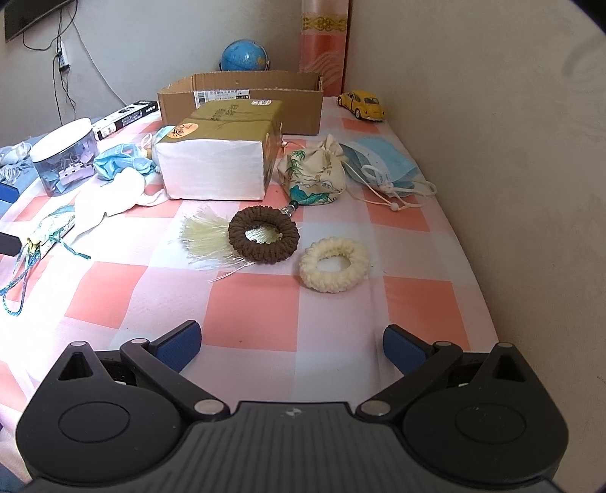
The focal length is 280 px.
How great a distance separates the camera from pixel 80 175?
27.4 centimetres

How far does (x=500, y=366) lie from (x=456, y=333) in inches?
3.61

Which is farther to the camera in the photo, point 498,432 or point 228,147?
point 228,147

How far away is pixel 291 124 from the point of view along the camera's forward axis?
13.42 inches

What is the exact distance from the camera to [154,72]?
41.62 inches

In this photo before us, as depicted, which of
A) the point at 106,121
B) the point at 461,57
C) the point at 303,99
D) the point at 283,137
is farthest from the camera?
the point at 106,121

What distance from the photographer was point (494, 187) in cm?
17.9

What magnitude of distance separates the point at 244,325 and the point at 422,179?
254mm

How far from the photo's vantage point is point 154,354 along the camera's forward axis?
3.57 inches

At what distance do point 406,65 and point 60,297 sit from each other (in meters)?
0.501

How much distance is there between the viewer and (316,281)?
17.2cm

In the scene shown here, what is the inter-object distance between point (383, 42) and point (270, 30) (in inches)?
34.28

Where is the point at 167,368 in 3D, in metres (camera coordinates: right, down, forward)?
(-0.037, 0.031, 0.072)

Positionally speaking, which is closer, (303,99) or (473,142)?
(473,142)

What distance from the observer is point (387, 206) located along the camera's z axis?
0.245 m

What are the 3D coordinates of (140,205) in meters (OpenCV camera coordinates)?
(-0.150, -0.054, 0.241)

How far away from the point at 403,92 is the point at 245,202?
0.311 m

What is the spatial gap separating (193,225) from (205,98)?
0.215 meters

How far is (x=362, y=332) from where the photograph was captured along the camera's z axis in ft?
0.513

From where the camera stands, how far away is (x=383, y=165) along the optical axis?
24.1cm

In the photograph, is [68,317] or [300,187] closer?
[68,317]

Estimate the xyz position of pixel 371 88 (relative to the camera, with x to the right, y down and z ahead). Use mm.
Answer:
(167, -376, 519)

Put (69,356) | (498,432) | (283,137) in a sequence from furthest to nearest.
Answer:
(283,137) > (69,356) > (498,432)
